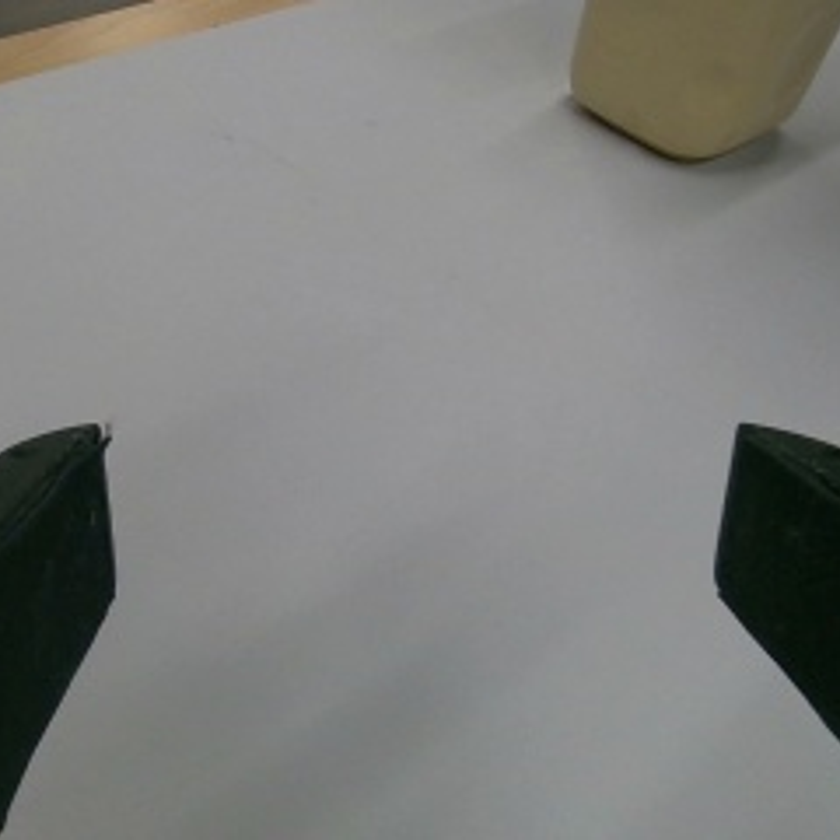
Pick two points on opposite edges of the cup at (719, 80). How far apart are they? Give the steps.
Real size ~ 9.4 cm
Endpoints: (572, 80), (813, 80)
Size in pixels = 813 - 572 = 241 px
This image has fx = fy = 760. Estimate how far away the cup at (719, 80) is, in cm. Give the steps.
Depth = focal length * real size / size in pixels = 760 * 9.4 / 241 = 29.6 cm
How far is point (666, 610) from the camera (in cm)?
18.6
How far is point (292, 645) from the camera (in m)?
0.177
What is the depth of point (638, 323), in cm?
25.3
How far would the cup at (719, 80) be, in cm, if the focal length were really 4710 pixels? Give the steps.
Depth = focal length * real size / size in pixels = 4710 * 9.4 / 241 = 183.7 cm
